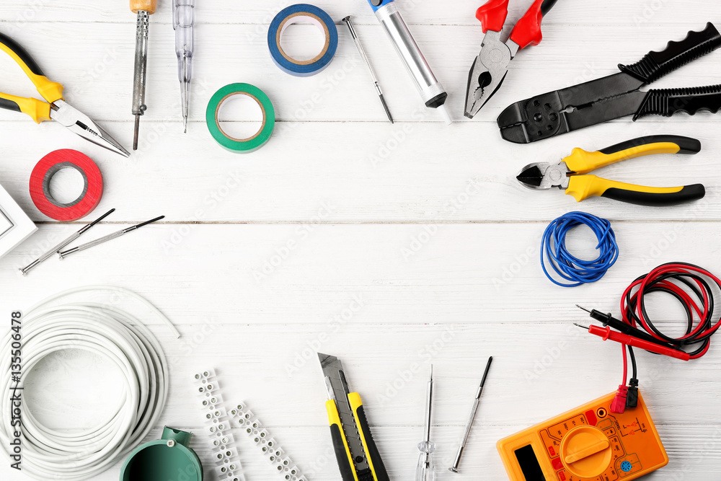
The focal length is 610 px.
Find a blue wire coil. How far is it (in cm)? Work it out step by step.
Position in the image: (569, 260)
Edge pixels: (541, 259), (615, 240)
Span in pixels = sqrt((615 - 541)**2 + (259 - 240)**2) = 76 px
Physical span ~ 6.6 cm
Depth = focal length * physical span / span in pixels = 610 * 6.6 / 76 = 53.0 cm
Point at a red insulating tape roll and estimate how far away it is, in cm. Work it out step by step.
Position in the image: (51, 170)
Edge pixels: (30, 179), (102, 190)
Span in pixels = sqrt((102 - 30)**2 + (190 - 179)**2) = 73 px
Physical span ~ 6.1 cm
Depth = focal length * physical span / span in pixels = 610 * 6.1 / 73 = 51.0 cm
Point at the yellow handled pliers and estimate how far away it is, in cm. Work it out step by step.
Position in the image: (613, 189)
Edge pixels: (516, 177), (701, 184)
Span in pixels = sqrt((701 - 516)**2 + (184 - 177)**2) = 185 px
Physical span ~ 15.7 cm
Depth = focal length * physical span / span in pixels = 610 * 15.7 / 185 = 51.8 cm
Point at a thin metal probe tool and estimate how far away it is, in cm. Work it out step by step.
Position in the image: (470, 420)
Edge pixels: (453, 471), (492, 356)
Span in pixels = sqrt((492 - 453)**2 + (471 - 356)**2) = 121 px
Physical span ~ 10.3 cm
Depth = focal length * physical span / span in pixels = 610 * 10.3 / 121 = 51.9 cm
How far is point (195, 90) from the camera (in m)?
0.53
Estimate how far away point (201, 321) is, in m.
0.52
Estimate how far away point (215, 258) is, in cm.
52.1
